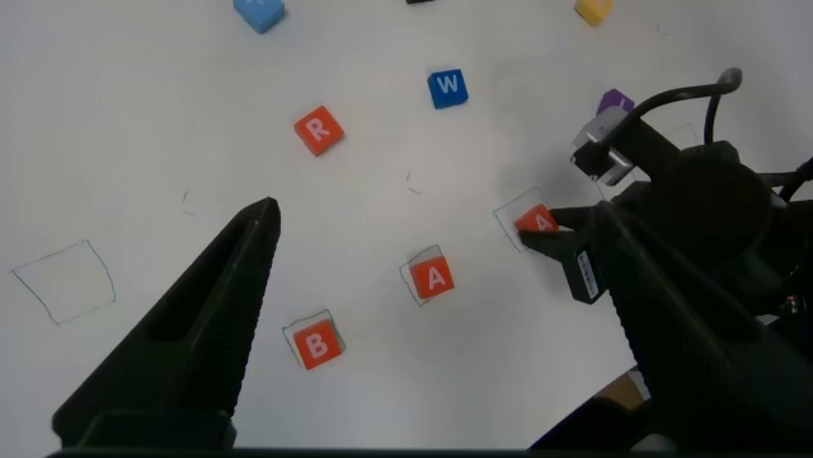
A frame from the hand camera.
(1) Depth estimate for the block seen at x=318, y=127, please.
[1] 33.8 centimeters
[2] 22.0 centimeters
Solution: 1
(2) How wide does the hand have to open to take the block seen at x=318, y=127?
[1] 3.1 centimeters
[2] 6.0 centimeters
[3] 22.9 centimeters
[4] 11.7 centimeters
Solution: 1
